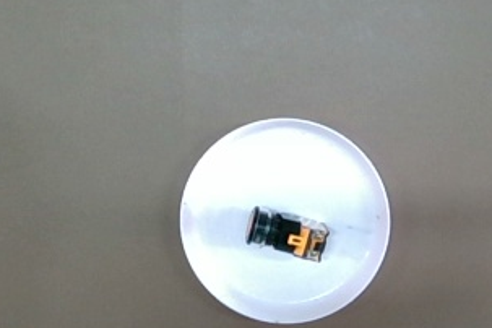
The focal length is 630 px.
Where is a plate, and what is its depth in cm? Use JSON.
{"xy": [284, 166], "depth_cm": 56.1}
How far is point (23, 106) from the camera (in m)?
0.546
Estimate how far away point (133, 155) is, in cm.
55.8
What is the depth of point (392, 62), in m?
0.544
